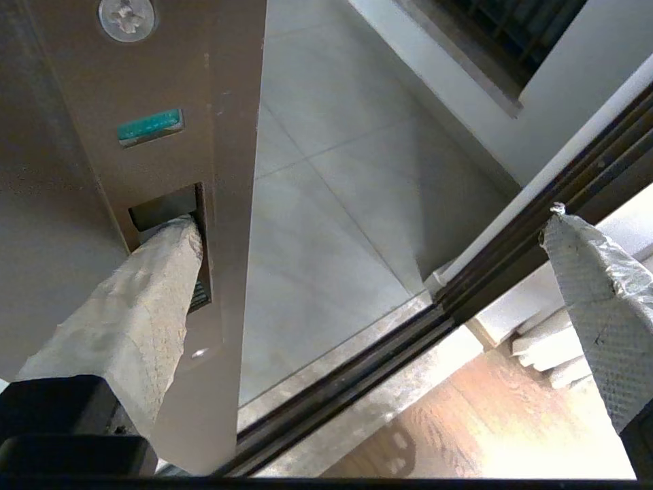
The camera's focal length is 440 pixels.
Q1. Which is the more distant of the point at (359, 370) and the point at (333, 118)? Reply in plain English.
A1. Looks like the point at (333, 118).

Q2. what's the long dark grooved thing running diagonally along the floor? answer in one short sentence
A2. it's the track for a sliding door.

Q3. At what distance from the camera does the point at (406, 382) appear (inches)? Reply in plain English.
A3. The depth is 46.0 in.

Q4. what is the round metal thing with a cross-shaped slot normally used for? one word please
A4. fastening

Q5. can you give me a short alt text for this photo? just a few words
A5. gripper at a brown sliding door

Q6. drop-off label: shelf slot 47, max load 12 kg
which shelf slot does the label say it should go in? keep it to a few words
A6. shelf slot 47

